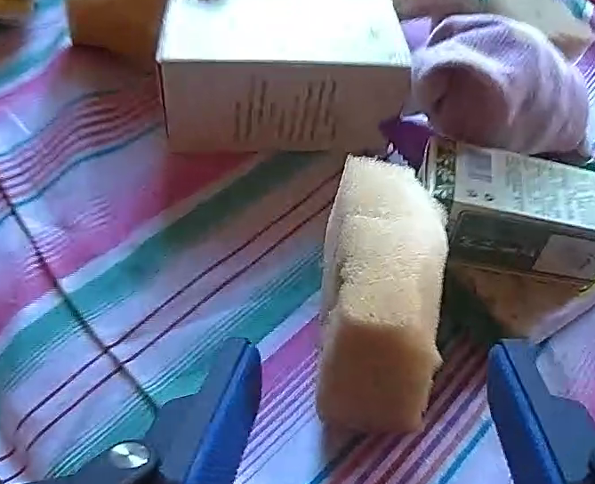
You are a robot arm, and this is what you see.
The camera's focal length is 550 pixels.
**Camera distance of the spot at pixel column 564, row 99?
A. 18.3 centimeters B. 10.6 centimeters C. 6.1 centimeters**
A

**Camera distance of the spot at pixel column 490, row 129?
A. 12.6 centimeters B. 26.9 centimeters C. 18.4 centimeters**
C

**Camera distance of the spot at pixel column 370, row 13?
A. 20.9 centimeters B. 10.7 centimeters C. 5.5 centimeters**
A

**Camera distance of the spot at pixel column 30, row 27?
A. 25.5 centimeters B. 47.1 centimeters**
A

**Camera distance of the spot at pixel column 176, row 447?
A. 38.4 centimeters B. 18.4 centimeters C. 4.2 centimeters D. 8.8 centimeters**
D

